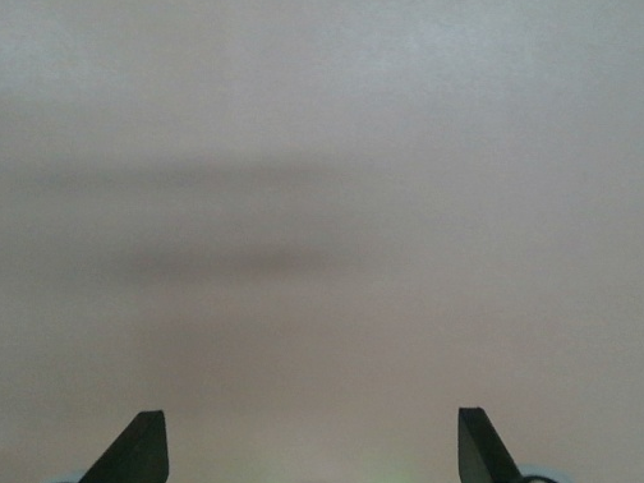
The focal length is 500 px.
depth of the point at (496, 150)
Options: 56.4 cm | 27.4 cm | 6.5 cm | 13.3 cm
56.4 cm
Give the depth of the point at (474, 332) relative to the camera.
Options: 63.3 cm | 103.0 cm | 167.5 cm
63.3 cm
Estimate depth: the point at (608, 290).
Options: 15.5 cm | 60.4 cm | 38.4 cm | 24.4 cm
60.4 cm
